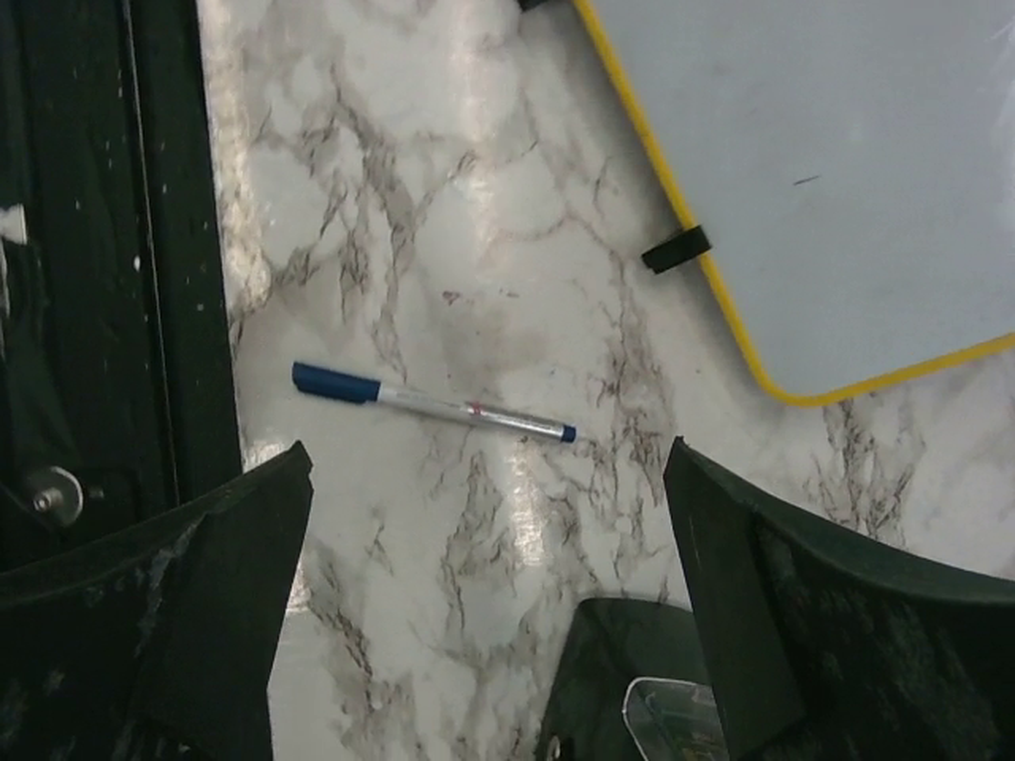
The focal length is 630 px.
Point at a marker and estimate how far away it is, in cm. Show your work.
Position in the image: (319, 381)
Opposite edges: (292, 375), (575, 439)
Apparent size = sqrt((575 - 292)**2 + (439 - 375)**2) = 290 px
Physical size ~ 14.2 cm
Distance = focal length * physical size / apparent size = 630 * 14.2 / 290 = 30.8 cm
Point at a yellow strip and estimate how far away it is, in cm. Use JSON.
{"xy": [597, 32], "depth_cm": 29.1}
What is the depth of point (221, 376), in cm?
30.0
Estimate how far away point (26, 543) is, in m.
0.275
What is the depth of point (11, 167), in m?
0.283
